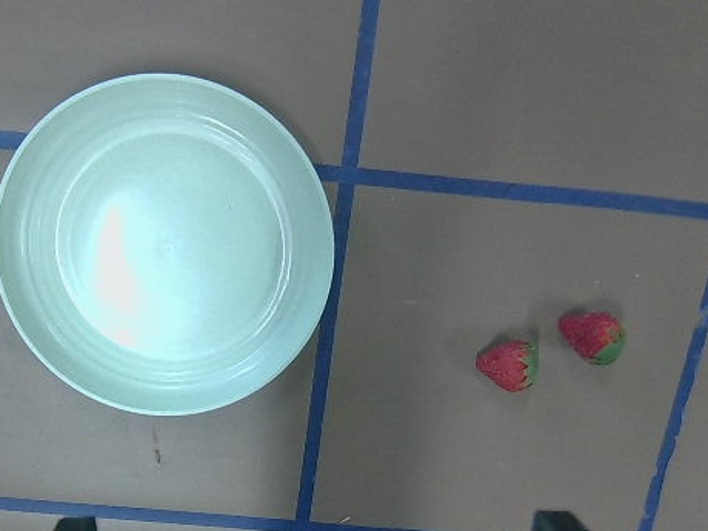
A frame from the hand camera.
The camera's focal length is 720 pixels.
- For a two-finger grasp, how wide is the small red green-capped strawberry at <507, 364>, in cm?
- 3.6 cm.
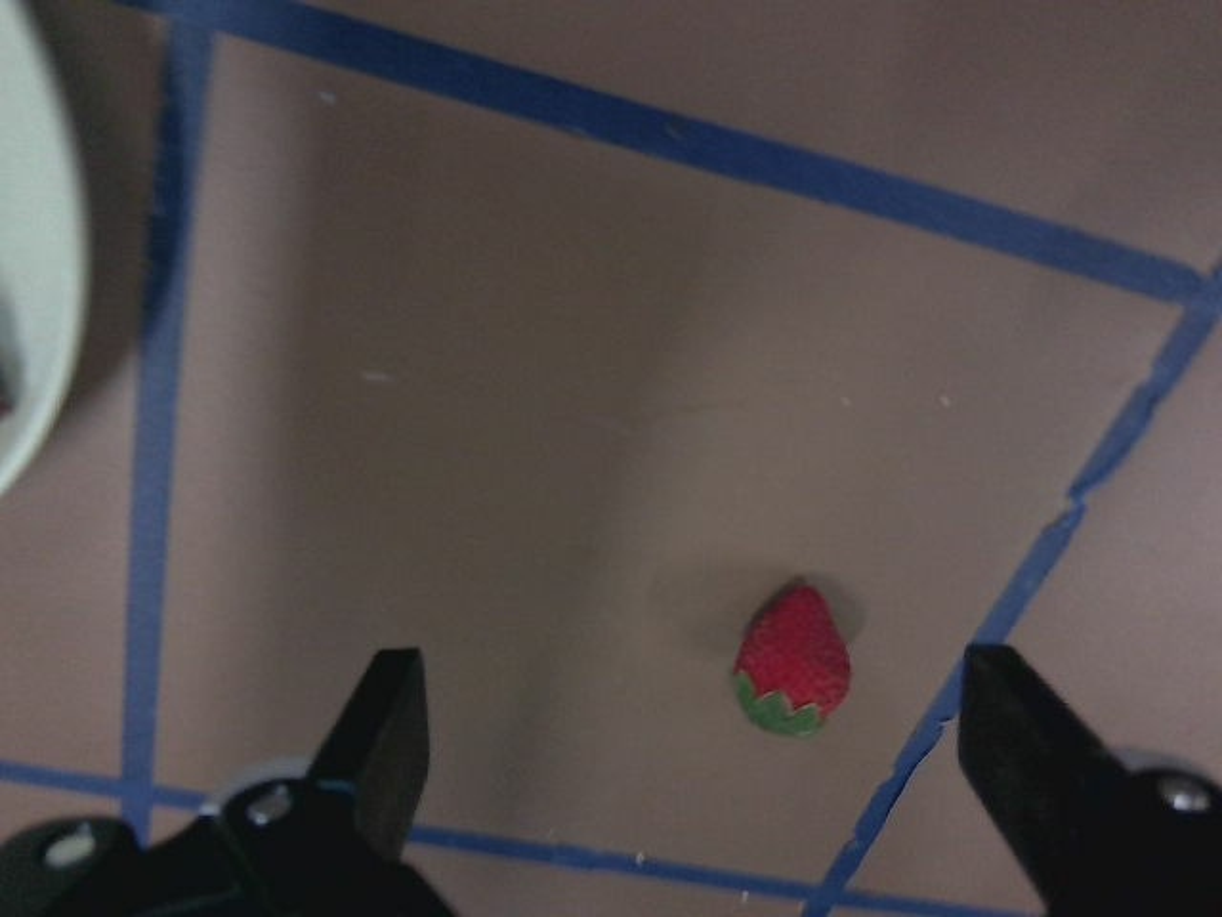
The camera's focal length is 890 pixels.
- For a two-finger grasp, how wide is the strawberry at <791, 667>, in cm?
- 3.3 cm.
